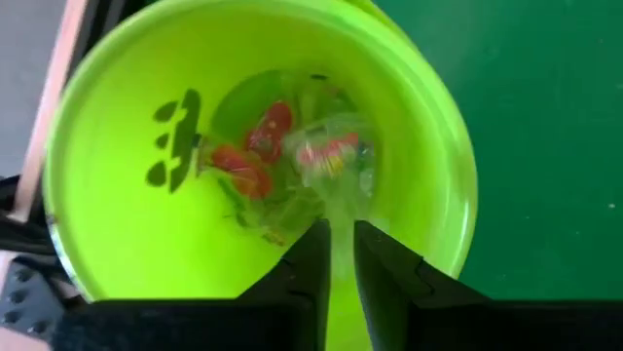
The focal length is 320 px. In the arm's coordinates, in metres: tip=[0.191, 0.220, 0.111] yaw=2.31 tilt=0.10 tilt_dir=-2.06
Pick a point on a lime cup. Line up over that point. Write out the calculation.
Lime cup: at (118, 224)
Where the gripper would land: (337, 182)
Offset right in the image ≈ -0.095 m
Offset up in the image ≈ -0.006 m
Image right, in the arm's axes = (cos(yaw), sin(yaw)) = (cos(2.31), sin(2.31)) = (-0.674, 0.739)
Image up, in the arm's axes = (-sin(yaw), cos(yaw)) = (-0.739, -0.674)
Move = offset right × image right + offset up × image up = -0.095 × (-0.674, 0.739) + (-0.006) × (-0.739, -0.674) = (0.068, -0.066) m
Goal = tip + move = (0.191, 0.220) + (0.068, -0.066) = (0.259, 0.154) m
Length of the move = √(0.068² + (-0.066)²) = 0.095 m
Lined up before moving (within 0.02 m)? 0.095 ≥ 0.02, so no
